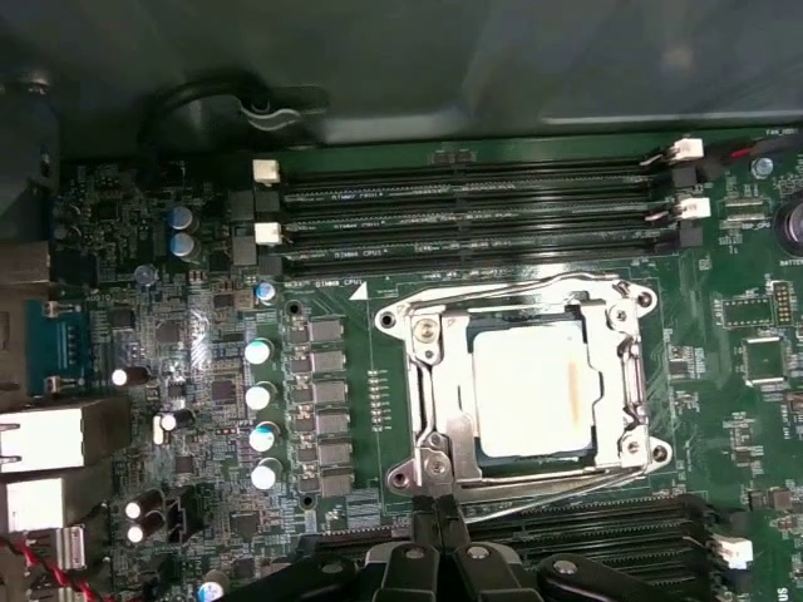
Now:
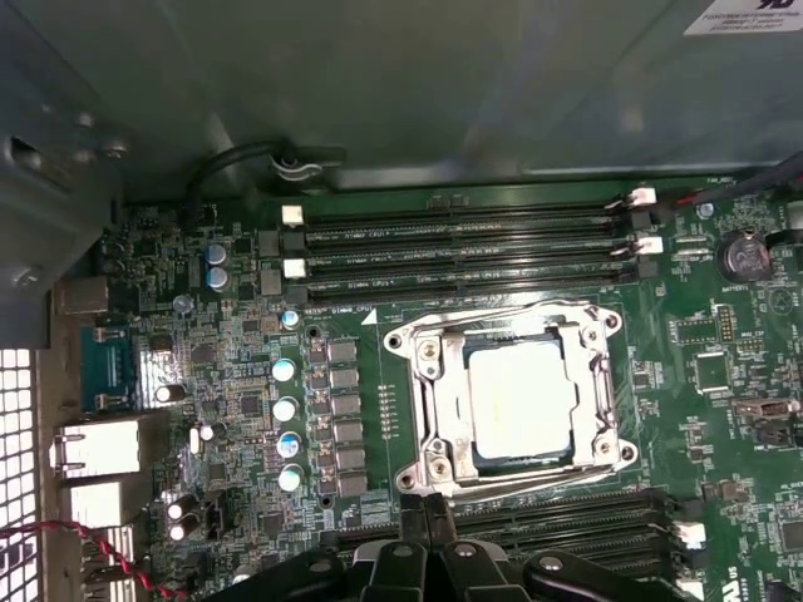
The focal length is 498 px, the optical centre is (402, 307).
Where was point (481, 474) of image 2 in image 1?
[485, 475]
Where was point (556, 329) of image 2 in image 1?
[578, 307]
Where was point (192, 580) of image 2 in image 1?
[150, 588]
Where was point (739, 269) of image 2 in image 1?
[801, 238]
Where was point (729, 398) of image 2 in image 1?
[784, 391]
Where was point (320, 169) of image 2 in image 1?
[298, 116]
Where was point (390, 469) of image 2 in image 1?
[381, 466]
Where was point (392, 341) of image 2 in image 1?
[384, 320]
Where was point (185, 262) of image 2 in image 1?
[149, 228]
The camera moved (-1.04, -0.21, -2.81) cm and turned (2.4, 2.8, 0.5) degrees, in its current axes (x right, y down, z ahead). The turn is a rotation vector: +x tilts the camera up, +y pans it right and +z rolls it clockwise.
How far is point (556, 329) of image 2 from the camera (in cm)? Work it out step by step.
Match in image 1: (578, 307)
Lens distortion: small
Corrected for the turn = (578, 307) rotated by (-2.4, -2.8, -0.5) degrees = (551, 326)
Shift in x = 551 − 556 = -5 px, too small to triangulate
Estimated depth ≈ 20.3 cm
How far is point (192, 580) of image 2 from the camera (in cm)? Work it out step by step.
Match in image 1: (150, 588)
Lens distortion: small
Corrected for the turn = (150, 588) rotated by (-2.4, -2.8, -0.5) degrees = (114, 627)
Shift in x = 114 − 192 = -78 px
Pixels from centre = 114 − 402 = -288 px
Depth = (focal length × move right − pixels from centre × move ahead) ÷ shift = (498 × (-1.04) − (-288) × (-2.81)) ÷ (-78) = (-517.92 − 809.28) ÷ (-78) = -1327.2 ÷ (-78) = 17.0 cm
